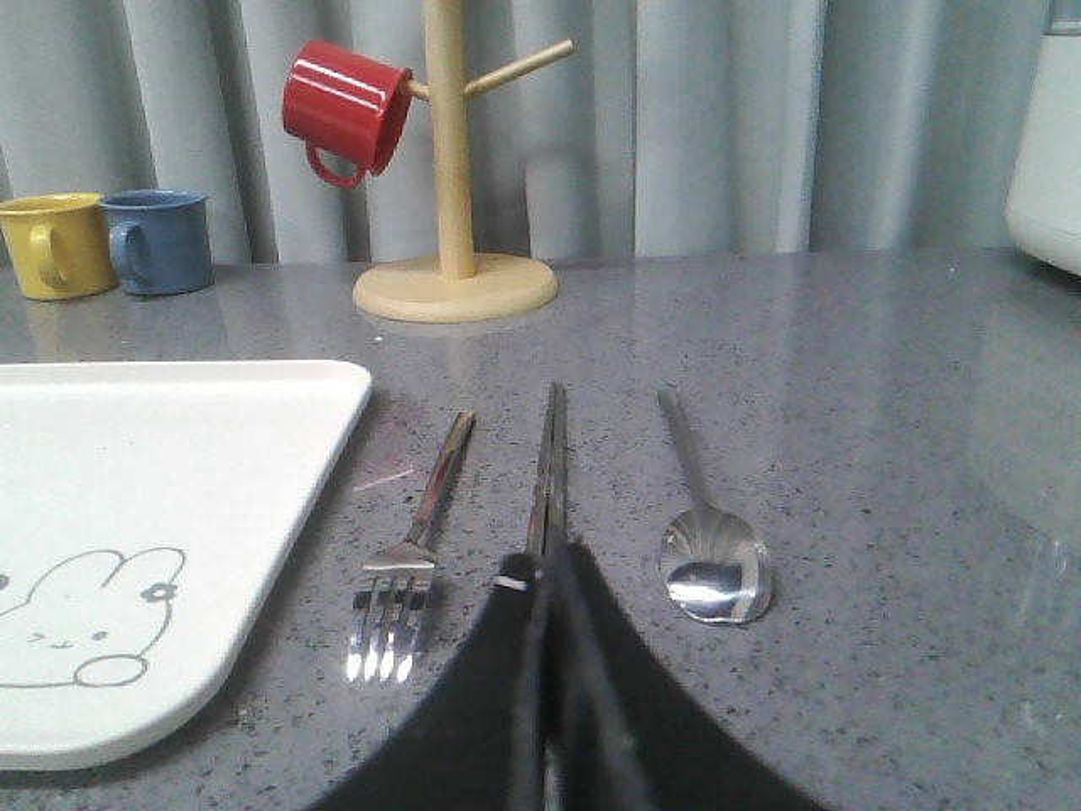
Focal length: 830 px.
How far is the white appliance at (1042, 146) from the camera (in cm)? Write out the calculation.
Actual size ~ 14.6 cm
Opposite edges: (1042, 39), (1042, 261)
Apparent size = 261 - 39 = 222 px
Distance from the camera = focal length * actual size / apparent size = 830 * 14.6 / 222 = 54.6 cm
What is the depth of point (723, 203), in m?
0.69
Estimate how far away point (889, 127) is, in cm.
66.1
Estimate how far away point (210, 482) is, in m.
0.35
